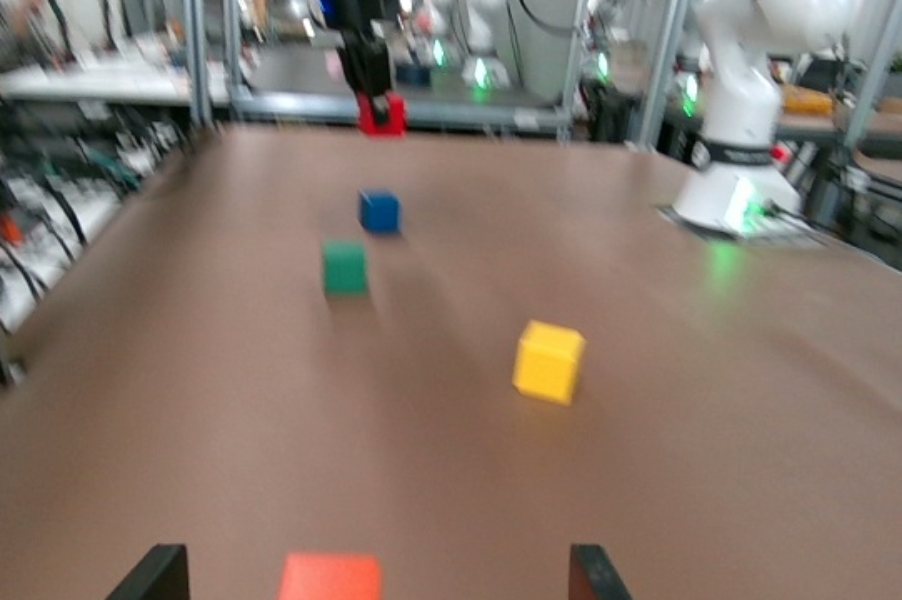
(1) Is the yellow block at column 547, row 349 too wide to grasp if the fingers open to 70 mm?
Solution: no
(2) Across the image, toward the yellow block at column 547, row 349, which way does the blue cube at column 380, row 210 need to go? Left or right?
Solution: right
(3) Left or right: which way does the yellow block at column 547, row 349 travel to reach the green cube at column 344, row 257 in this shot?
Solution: left
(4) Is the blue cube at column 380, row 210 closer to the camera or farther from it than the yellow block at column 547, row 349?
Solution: farther
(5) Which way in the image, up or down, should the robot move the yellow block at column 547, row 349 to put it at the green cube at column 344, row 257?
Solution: up
